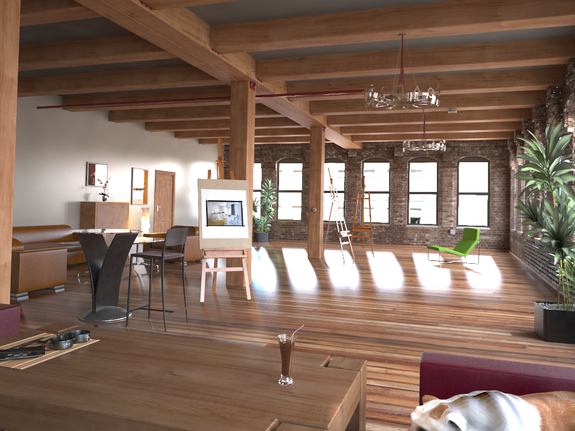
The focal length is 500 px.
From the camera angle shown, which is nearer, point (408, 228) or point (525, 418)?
point (525, 418)

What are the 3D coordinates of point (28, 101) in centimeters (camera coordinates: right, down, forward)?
(-497, -175, 955)

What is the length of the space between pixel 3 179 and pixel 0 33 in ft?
3.25

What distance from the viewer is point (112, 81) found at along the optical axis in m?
8.22

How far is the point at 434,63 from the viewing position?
6.60 m

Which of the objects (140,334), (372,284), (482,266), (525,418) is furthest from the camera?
(482,266)

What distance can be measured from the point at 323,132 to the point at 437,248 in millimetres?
3721

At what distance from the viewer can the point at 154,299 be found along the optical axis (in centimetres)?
629

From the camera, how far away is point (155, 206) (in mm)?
13631

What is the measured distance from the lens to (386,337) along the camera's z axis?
473cm

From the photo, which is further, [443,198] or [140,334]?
[443,198]

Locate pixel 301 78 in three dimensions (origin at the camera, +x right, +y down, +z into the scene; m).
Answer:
(0.21, -1.70, 7.42)

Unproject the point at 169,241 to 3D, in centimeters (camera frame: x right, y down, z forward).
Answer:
(-115, 48, 487)

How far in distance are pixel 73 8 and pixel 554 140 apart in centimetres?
483

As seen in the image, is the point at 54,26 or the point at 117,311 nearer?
the point at 117,311

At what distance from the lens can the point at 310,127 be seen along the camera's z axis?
11700 mm

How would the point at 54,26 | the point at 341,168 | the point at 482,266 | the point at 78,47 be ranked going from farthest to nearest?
the point at 341,168, the point at 482,266, the point at 78,47, the point at 54,26

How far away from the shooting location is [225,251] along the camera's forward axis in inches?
255

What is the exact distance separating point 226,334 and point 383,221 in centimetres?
1192

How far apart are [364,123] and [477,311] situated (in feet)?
20.1

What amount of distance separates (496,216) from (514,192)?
3.22 ft

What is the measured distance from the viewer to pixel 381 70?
686cm

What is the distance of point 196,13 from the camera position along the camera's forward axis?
5.65m
